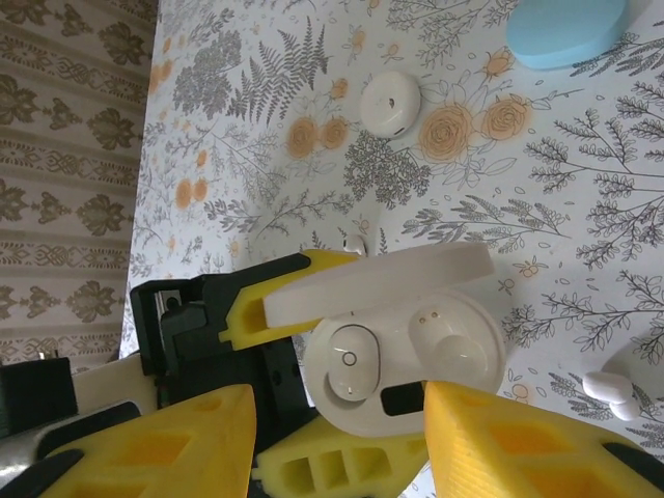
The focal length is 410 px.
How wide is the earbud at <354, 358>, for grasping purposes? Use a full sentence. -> The width of the earbud at <354, 358> is 15 mm.
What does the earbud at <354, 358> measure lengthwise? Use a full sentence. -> Physically, the earbud at <354, 358> is about 22 mm in length.
